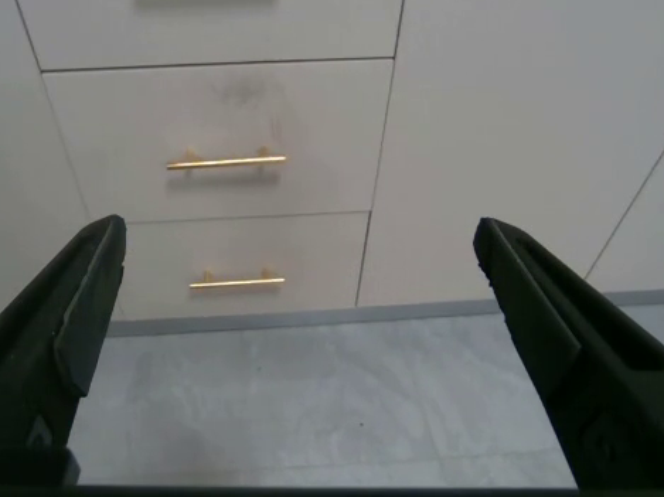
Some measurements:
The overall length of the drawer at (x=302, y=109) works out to 35.5 cm.
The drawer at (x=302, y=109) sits 50.4 cm from the camera.
